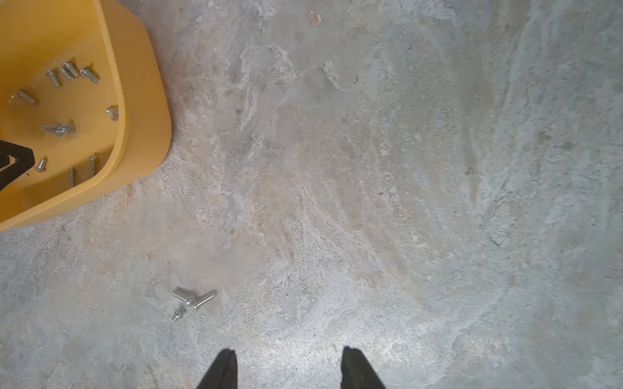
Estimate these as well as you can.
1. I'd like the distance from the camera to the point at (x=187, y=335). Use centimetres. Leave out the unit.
27.1
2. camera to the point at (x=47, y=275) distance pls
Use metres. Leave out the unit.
0.321
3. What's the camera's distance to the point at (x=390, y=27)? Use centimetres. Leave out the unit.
21.1
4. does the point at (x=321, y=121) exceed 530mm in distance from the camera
No
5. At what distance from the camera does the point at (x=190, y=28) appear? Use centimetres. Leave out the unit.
25.3
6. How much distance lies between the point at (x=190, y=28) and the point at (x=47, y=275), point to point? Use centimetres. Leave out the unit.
30.5
